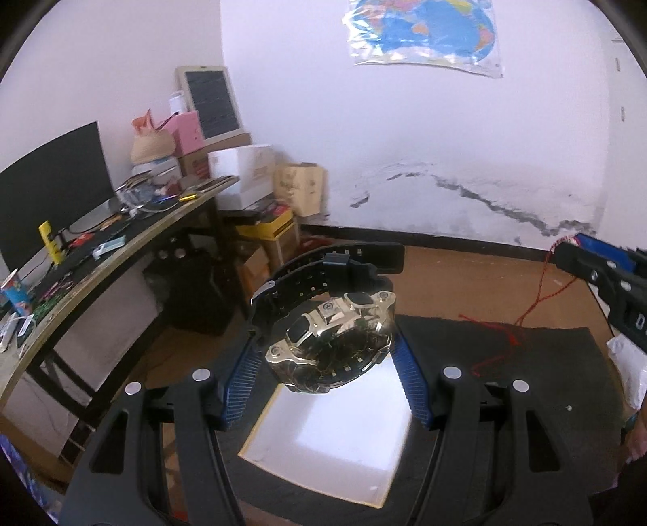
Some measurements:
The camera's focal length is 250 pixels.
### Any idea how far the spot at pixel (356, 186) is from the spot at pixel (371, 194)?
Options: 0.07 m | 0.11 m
0.11 m

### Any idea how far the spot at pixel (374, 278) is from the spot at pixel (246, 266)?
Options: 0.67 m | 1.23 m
1.23 m

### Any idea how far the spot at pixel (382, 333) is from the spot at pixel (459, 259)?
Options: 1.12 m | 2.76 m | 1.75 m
1.75 m

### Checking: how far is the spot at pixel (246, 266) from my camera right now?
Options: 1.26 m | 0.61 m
1.26 m

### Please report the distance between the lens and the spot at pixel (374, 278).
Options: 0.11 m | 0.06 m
0.11 m

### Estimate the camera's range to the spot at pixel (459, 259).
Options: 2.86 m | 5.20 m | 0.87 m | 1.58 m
1.58 m

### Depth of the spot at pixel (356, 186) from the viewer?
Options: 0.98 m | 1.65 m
1.65 m

